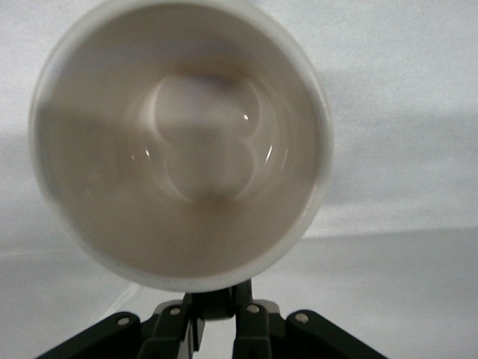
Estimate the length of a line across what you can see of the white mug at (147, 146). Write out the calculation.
Actual size ≈ 14.8 cm
Edge pixels: (31, 146), (331, 146)
Size in the image = 331 - 31 = 300 px
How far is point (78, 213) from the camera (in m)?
0.104
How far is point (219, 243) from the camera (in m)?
0.133
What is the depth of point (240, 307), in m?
0.120
